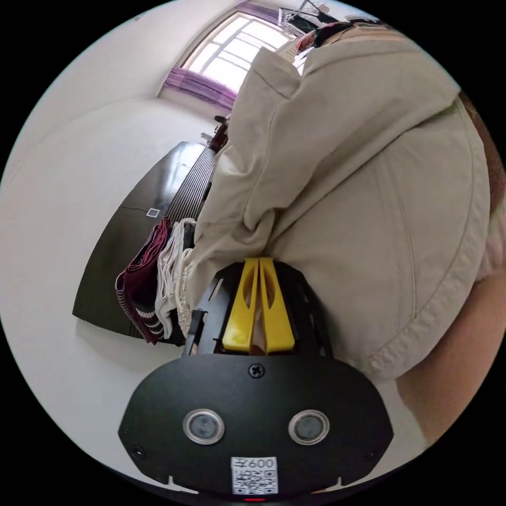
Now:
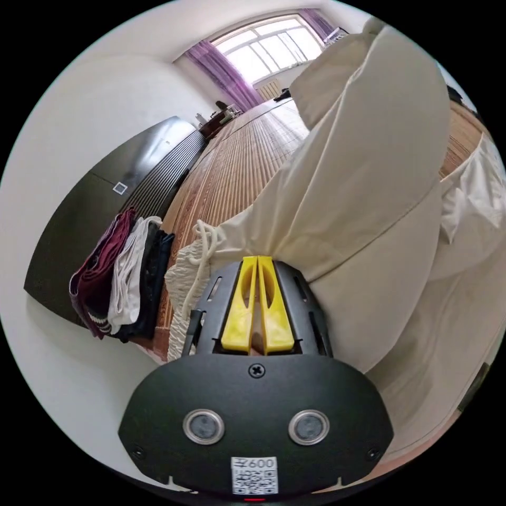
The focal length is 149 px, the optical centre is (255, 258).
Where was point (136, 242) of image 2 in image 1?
[175, 240]
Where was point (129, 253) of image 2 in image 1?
[170, 250]
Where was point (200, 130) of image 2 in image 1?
[210, 147]
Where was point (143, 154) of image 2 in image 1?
[165, 180]
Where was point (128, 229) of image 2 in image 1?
[167, 233]
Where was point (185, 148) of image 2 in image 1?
[201, 165]
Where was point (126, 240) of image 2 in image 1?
[167, 241]
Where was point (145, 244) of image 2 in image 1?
[183, 240]
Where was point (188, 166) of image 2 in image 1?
[210, 180]
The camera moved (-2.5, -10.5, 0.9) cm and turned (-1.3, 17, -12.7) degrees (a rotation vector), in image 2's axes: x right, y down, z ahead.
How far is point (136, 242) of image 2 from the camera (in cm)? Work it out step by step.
Same point in image 1: (175, 240)
Lens distortion: too large to triangulate
Estimated depth ~ 39.3 cm
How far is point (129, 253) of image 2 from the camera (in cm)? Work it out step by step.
Same point in image 1: (170, 250)
Lens distortion: too large to triangulate
Estimated depth ~ 36.7 cm
